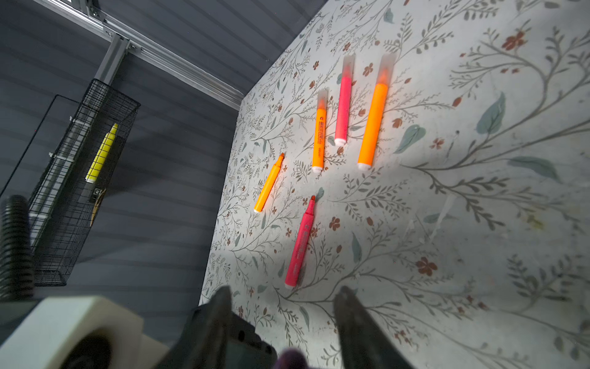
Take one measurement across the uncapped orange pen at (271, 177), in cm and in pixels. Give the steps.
Actual span ≈ 11.9 cm
Endpoints: (256, 211), (283, 153)
Apparent span = √((283 − 256)² + (211 − 153)²) = 64 px
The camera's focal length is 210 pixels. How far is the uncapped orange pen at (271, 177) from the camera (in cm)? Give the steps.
Depth = focal length × actual span ÷ apparent span = 210 × 11.9 ÷ 64 = 39.0 cm
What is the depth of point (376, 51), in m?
0.279
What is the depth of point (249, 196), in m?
0.481
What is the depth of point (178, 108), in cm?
67.2
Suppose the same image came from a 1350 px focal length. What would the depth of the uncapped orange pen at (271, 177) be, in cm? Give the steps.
Depth = focal length × actual span ÷ apparent span = 1350 × 11.9 ÷ 64 = 251.0 cm
